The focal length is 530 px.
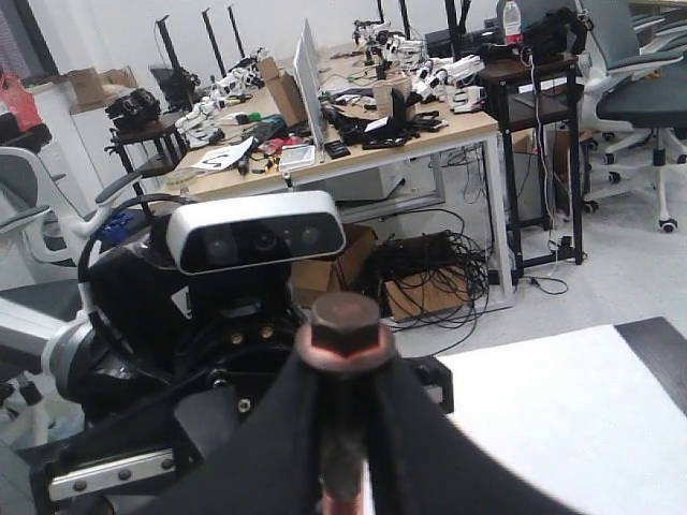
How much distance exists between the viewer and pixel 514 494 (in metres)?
0.064

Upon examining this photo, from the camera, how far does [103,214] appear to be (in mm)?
2365

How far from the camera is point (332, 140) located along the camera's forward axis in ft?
6.384

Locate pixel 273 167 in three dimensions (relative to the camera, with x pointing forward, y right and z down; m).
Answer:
(1.818, -0.248, -0.227)

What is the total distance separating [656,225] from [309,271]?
1.531m

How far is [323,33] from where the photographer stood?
12.722 feet

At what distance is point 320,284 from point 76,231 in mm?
1135

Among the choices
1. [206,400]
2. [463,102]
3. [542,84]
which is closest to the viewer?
[206,400]

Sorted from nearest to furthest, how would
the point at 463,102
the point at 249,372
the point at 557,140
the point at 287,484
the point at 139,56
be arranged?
the point at 287,484 < the point at 249,372 < the point at 463,102 < the point at 557,140 < the point at 139,56

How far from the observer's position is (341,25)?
386.7 centimetres

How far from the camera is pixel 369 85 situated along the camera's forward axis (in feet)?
8.437

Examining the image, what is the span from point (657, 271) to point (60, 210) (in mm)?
2532

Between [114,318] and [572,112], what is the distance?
6.555 ft

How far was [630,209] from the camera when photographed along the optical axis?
8.194 ft

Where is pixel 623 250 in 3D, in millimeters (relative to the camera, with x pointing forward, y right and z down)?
(2218, 1166, 72)

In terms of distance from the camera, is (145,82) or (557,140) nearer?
(557,140)

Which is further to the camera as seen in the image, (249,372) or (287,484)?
(249,372)

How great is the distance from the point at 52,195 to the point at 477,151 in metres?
2.456

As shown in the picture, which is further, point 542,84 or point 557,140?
point 557,140

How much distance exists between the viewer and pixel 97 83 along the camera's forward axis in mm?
3659

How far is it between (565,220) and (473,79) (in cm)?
92.5

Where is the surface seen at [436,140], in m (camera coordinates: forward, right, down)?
(1.733, 0.302, -0.308)

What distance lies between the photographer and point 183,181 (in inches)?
74.84
